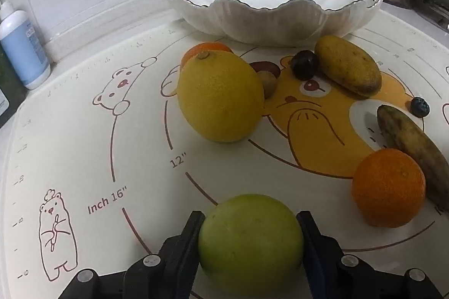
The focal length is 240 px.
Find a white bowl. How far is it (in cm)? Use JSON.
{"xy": [287, 6], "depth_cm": 16.3}
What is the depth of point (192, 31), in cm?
28.3
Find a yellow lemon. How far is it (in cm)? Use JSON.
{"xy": [219, 91], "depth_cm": 12.1}
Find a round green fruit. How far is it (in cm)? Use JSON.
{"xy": [252, 239], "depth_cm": 8.3}
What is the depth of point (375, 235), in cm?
12.2
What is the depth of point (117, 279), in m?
0.07
